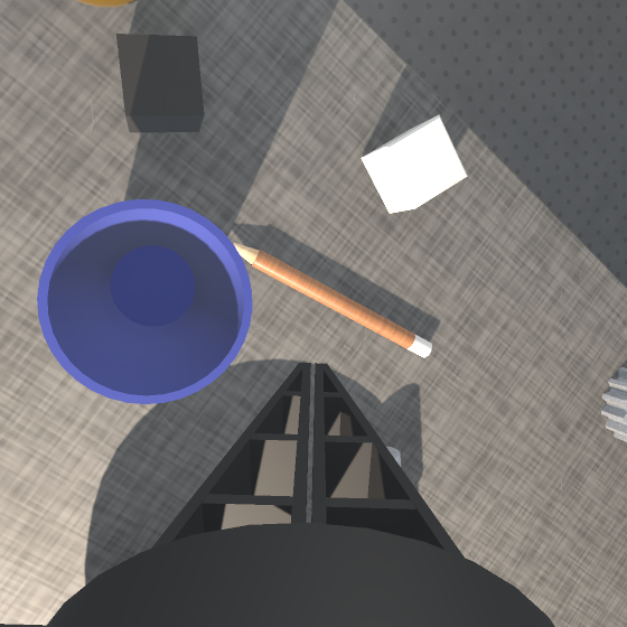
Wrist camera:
hey which is further back, the block @ (160,83) or the cup @ (144,301) cup
Please tell me whether the surface at (80,480) or the surface at (461,378) is farther from the camera. surface at (461,378)
Report the depth value at the pen @ (334,300). (Unit: centimetres) Number only. 30.1
Is the distance from the camera to the surface at (619,81) smaller than the distance from the camera to the surface at (295,168)? Return a boolean. false
